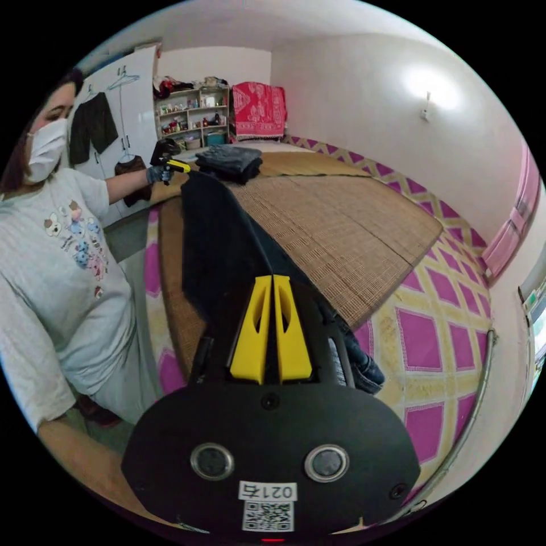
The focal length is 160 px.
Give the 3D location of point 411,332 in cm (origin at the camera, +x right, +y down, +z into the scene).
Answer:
(40.2, 16.1, 35.3)

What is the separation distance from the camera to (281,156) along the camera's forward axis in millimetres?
1475

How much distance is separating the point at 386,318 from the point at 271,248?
0.418 metres

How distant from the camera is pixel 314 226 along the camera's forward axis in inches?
25.24

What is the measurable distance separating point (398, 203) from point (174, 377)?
1706mm

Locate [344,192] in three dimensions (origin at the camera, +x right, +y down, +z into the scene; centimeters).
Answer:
(48.0, -58.3, 95.1)

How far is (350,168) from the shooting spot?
1.513 m

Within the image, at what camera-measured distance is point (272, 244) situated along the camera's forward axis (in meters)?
0.538

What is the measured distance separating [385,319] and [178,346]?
0.540 metres

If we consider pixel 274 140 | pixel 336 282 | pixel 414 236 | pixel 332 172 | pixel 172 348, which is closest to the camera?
pixel 172 348

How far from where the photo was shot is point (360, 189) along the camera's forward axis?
104.6cm

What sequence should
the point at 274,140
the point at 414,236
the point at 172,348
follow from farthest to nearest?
the point at 274,140 → the point at 414,236 → the point at 172,348

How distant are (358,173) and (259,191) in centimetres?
133.1

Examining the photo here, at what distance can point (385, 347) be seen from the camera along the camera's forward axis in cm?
33.0

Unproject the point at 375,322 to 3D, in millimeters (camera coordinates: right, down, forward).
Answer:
(272, 120, 377)

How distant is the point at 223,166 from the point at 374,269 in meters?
0.958

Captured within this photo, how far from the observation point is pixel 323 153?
1958mm

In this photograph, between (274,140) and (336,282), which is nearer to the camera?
(336,282)

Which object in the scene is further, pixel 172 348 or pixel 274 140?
pixel 274 140

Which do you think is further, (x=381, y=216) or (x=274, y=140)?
(x=274, y=140)

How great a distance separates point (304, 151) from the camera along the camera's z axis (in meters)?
1.916

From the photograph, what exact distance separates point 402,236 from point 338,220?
1.278ft

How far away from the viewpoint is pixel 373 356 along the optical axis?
317 mm
